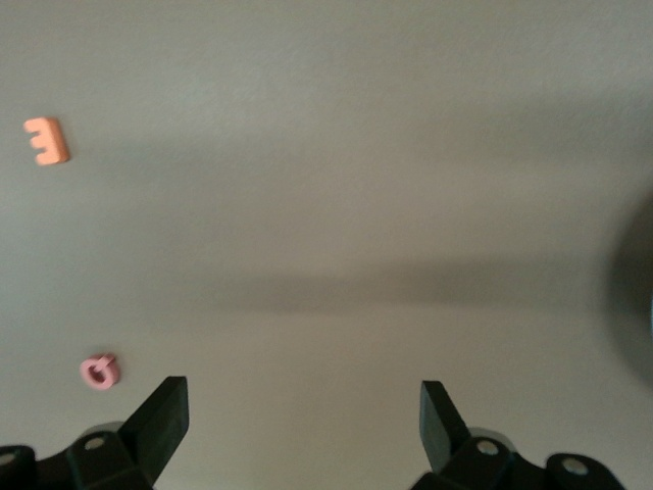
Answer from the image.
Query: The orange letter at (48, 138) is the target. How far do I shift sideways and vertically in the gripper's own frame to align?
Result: Move 19.1 centimeters left and 13.1 centimeters up.
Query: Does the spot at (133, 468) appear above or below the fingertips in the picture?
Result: The spot at (133, 468) appears below the fingertips in the picture.
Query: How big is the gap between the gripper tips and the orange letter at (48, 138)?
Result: 26.5 centimeters from the fingertips.
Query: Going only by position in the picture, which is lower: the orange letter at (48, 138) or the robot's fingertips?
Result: The robot's fingertips are lower in the picture.
